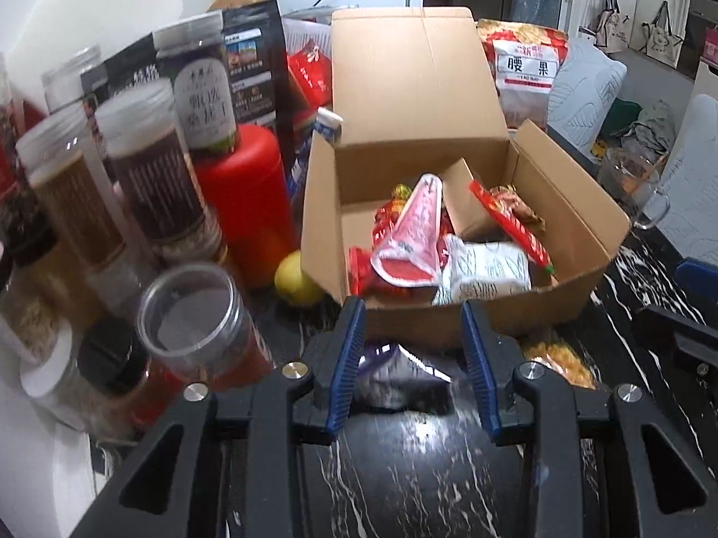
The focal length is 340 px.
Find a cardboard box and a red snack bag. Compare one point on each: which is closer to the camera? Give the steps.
Cardboard box: pixel (412, 82), depth: about 42.9 cm
Red snack bag: pixel (509, 223), depth: about 32.4 cm
Compare the depths: 32.4 < 42.9
Closer to the camera: red snack bag
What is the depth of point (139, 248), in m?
0.187
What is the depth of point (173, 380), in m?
0.184
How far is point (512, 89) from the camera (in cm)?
51.7
